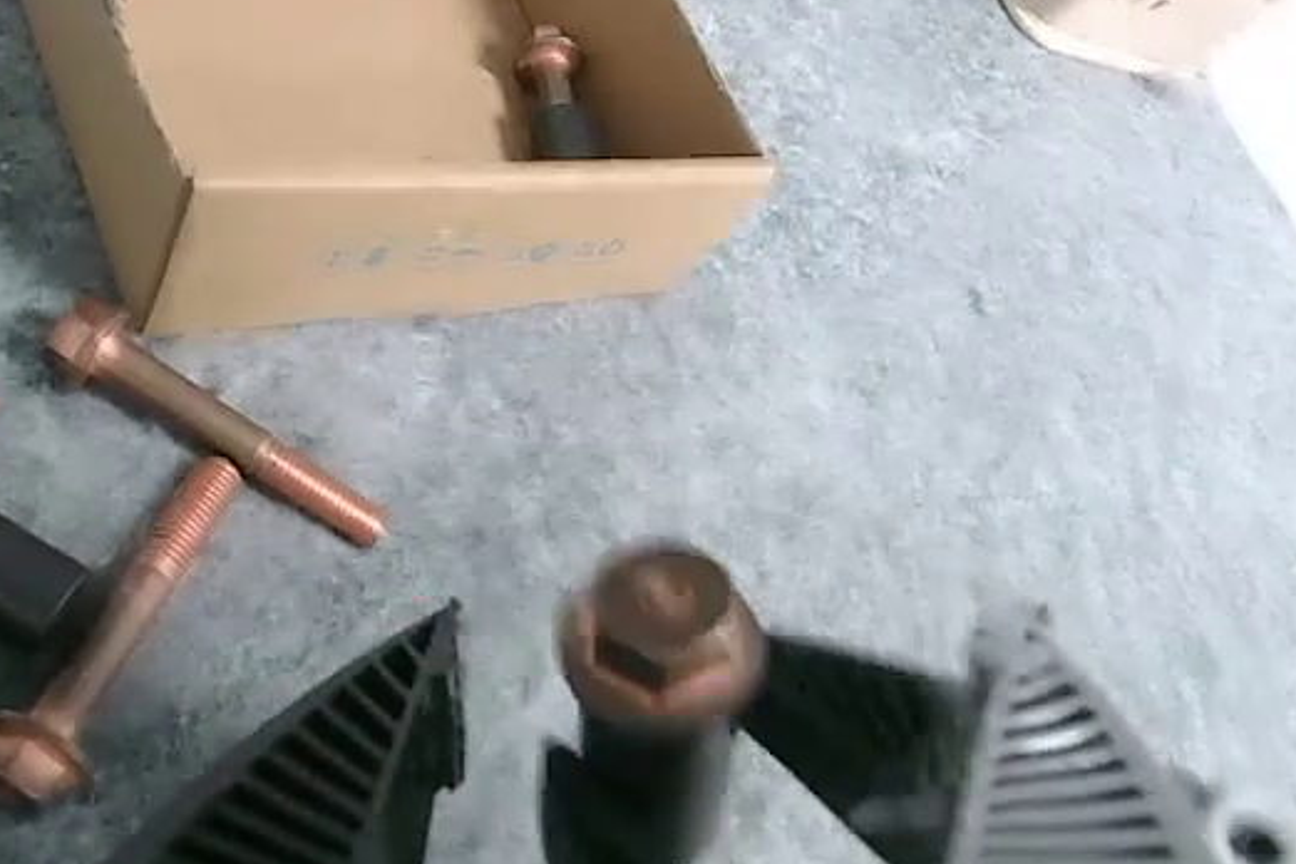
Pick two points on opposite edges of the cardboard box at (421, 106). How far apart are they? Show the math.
True size ~ 16.3 cm
Edge pixels: (58, 106), (733, 106)
Size in pixels = 733 - 58 = 675 px
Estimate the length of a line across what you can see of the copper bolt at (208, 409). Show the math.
True size ~ 7.1 cm
Edge pixels: (59, 323), (381, 510)
Size in pixels = sqrt((381 - 59)**2 + (510 - 323)**2) = 372 px
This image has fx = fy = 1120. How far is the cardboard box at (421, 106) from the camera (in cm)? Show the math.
Distance from the camera = focal length * true size / size in pixels = 1120 * 16.3 / 675 = 27.0 cm
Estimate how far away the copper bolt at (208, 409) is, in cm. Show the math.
Distance from the camera = focal length * true size / size in pixels = 1120 * 7.1 / 372 = 21.4 cm
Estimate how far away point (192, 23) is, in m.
0.282
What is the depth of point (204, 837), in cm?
9.2
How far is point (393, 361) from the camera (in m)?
0.262
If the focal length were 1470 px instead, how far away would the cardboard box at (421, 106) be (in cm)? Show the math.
Distance from the camera = focal length * true size / size in pixels = 1470 * 16.3 / 675 = 35.5 cm
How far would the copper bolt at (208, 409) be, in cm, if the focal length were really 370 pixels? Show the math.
Distance from the camera = focal length * true size / size in pixels = 370 * 7.1 / 372 = 7.1 cm
